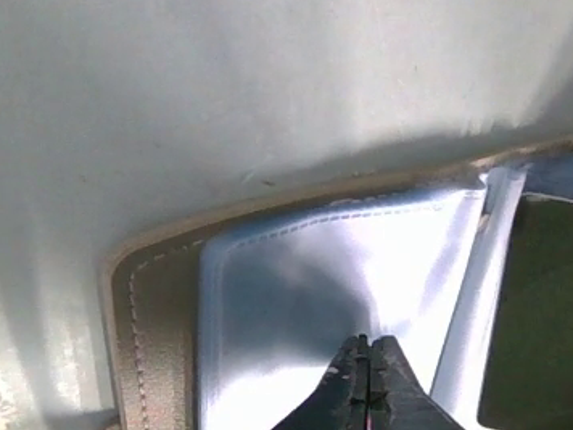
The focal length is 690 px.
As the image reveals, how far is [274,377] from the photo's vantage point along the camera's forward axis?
14.0 cm

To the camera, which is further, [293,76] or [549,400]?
[549,400]

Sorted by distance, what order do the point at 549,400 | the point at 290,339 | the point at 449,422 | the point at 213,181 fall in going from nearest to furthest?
the point at 449,422
the point at 213,181
the point at 290,339
the point at 549,400

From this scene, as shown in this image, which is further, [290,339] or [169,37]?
[290,339]

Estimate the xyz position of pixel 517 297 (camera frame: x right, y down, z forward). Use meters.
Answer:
(0.055, 0.020, 0.159)

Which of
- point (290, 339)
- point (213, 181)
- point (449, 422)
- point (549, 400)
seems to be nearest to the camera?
point (449, 422)

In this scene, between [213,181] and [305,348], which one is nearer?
[213,181]

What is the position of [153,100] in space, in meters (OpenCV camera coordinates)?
(-0.018, -0.016, 0.102)

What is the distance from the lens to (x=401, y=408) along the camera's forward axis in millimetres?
98

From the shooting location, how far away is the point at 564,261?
0.506 ft

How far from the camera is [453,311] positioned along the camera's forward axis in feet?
0.523

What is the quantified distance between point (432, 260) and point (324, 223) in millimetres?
32

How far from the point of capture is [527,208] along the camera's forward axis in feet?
0.490

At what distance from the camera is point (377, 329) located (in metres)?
0.149

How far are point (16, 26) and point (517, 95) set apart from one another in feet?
0.302

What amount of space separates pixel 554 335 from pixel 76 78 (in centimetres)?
12.4

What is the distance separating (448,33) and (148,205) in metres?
0.058

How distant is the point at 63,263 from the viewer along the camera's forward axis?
0.109 m

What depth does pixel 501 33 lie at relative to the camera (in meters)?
0.126

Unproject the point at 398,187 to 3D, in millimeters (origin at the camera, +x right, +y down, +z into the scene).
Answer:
(22, -5, 132)

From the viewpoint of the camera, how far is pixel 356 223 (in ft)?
0.425

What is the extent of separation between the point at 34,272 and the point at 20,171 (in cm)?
1.7

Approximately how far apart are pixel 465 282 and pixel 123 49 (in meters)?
0.093
